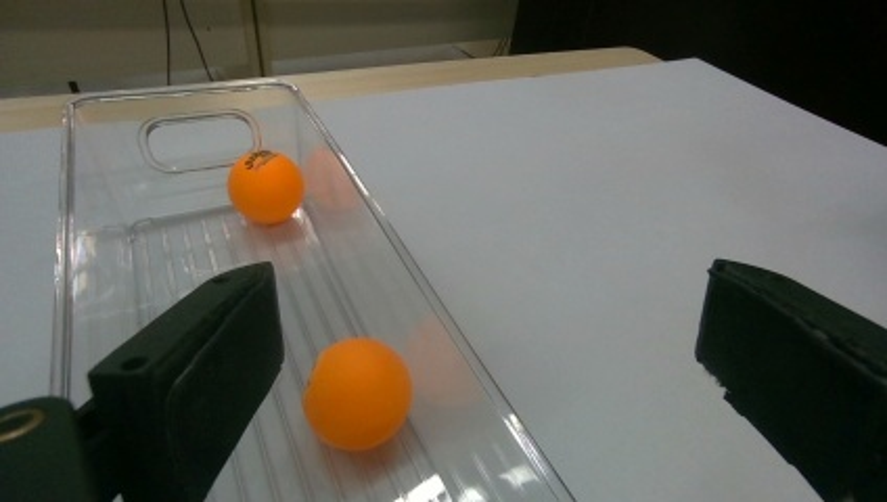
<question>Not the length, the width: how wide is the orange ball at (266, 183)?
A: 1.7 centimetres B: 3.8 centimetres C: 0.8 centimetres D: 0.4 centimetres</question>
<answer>B</answer>
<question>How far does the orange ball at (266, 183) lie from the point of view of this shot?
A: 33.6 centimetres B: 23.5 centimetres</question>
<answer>B</answer>
